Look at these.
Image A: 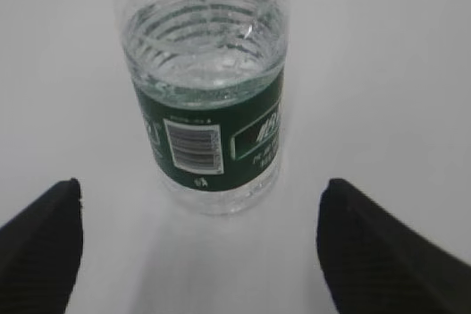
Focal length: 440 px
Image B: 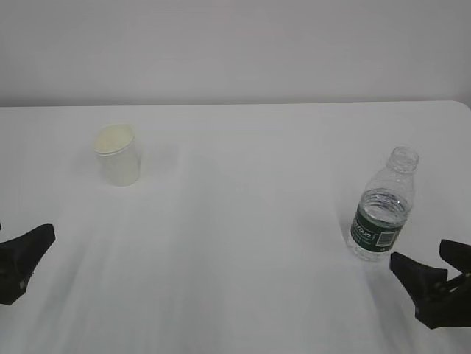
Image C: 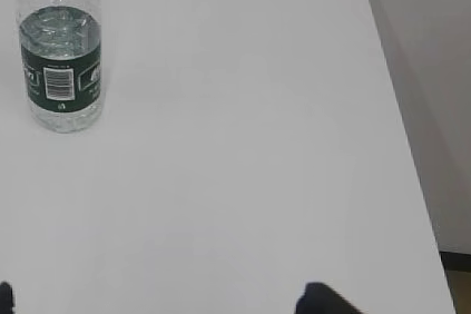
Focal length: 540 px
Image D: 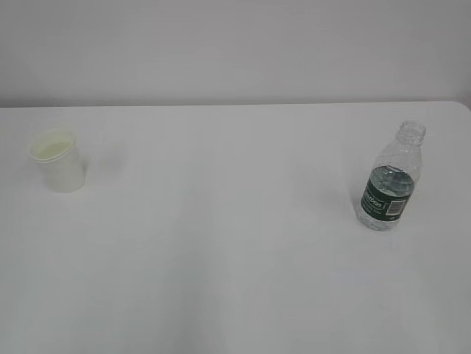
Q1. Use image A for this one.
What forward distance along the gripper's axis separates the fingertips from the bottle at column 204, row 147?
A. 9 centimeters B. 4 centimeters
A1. B. 4 centimeters

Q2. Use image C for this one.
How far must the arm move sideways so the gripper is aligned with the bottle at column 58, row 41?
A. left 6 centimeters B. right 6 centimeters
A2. A. left 6 centimeters

